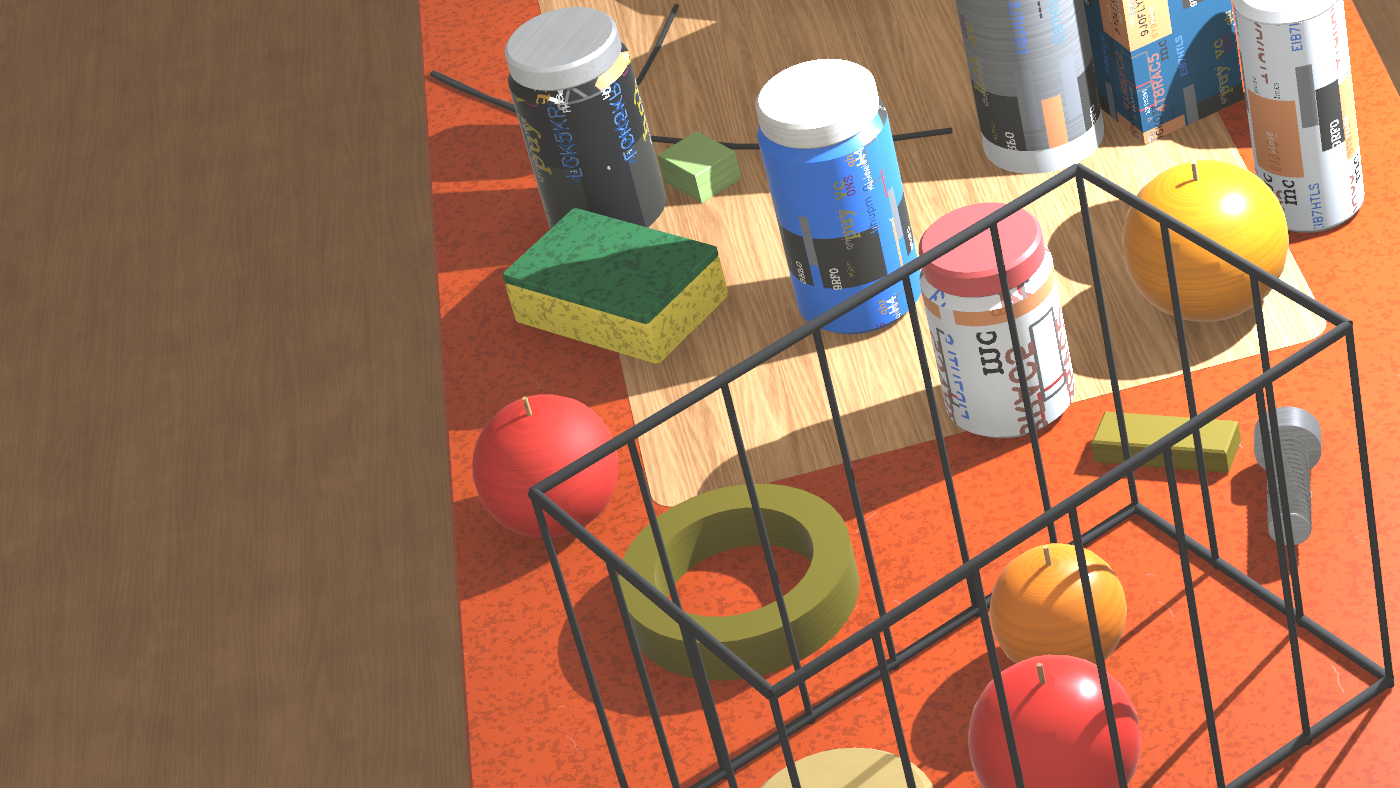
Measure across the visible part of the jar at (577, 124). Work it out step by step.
Actual size: about 6.5 cm
Opposite edges: (524, 139), (642, 107)
Size in pixels = sqrt((642 - 524)^2 + (139 - 107)^2) = 122 px
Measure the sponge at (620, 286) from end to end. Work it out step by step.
Actual size: about 10.8 cm
Opposite edges: (518, 259), (711, 311)
Size in pixels = sqrt((711 - 518)^2 + (311 - 259)^2) = 200 px
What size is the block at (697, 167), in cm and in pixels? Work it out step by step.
Actual size: about 3.8 cm
Opposite edges: (671, 184), (728, 148)
Size in pixels = sqrt((728 - 671)^2 + (184 - 148)^2) = 67 px
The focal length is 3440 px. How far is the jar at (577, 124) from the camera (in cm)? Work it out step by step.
Depth = focal length * actual size / size in pixels = 3440 * 6.5 / 122 = 183.3 cm
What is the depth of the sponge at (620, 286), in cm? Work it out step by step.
Depth = focal length * actual size / size in pixels = 3440 * 10.8 / 200 = 185.8 cm
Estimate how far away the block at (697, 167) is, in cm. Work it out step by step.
Depth = focal length * actual size / size in pixels = 3440 * 3.8 / 67 = 195.1 cm
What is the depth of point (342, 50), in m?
3.728
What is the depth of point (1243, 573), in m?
1.556
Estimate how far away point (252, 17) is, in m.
3.826
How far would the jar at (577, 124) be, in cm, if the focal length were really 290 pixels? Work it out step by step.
Depth = focal length * actual size / size in pixels = 290 * 6.5 / 122 = 15.5 cm
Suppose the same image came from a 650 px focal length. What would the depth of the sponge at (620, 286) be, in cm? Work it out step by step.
Depth = focal length * actual size / size in pixels = 650 * 10.8 / 200 = 35.1 cm
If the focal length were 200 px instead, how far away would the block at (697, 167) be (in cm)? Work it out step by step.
Depth = focal length * actual size / size in pixels = 200 * 3.8 / 67 = 11.3 cm
